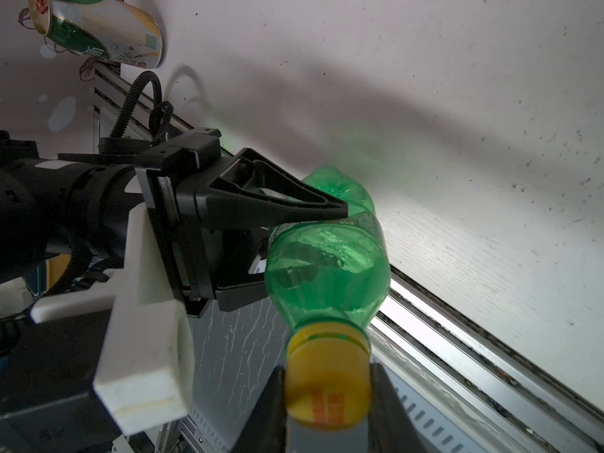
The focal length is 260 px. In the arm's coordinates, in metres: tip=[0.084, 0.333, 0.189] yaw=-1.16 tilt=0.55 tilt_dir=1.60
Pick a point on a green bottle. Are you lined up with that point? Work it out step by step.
Green bottle: at (328, 264)
Spot straight below the gripper: (329, 378)
Offset right in the image ~ -0.017 m
Offset up in the image ~ 0.028 m
Image right, in the arm's axes = (cos(yaw), sin(yaw)) = (cos(-1.16), sin(-1.16)) = (0.399, -0.917)
Image up, in the arm's axes = (-sin(yaw), cos(yaw)) = (0.917, 0.399)
Move = offset right * image right + offset up * image up = -0.017 * (0.399, -0.917) + 0.028 * (0.917, 0.399) = (0.019, 0.027) m
New position = tip + move = (0.084, 0.333) + (0.019, 0.027) = (0.103, 0.360) m
Distance to move = sqrt(0.019**2 + 0.027**2) = 0.033 m
Lined up (within 0.02 m)? 0.033 >= 0.02, so no
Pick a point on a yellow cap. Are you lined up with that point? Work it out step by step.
Yellow cap: at (328, 375)
Spot straight below the gripper: (329, 378)
Offset right in the image ~ 0.007 m
Offset up in the image ~ 0.012 m
Image right, in the arm's axes = (cos(yaw), sin(yaw)) = (cos(-1.16), sin(-1.16)) = (0.399, -0.917)
Image up, in the arm's axes = (-sin(yaw), cos(yaw)) = (0.917, 0.399)
Move = offset right * image right + offset up * image up = 0.007 * (0.399, -0.917) + 0.012 * (0.917, 0.399) = (0.014, -0.002) m
New position = tip + move = (0.084, 0.333) + (0.014, -0.002) = (0.098, 0.331) m
Distance to move = sqrt(0.014**2 + (-0.002)**2) = 0.014 m
Lined up (within 0.02 m)? 0.014 < 0.02, so yes
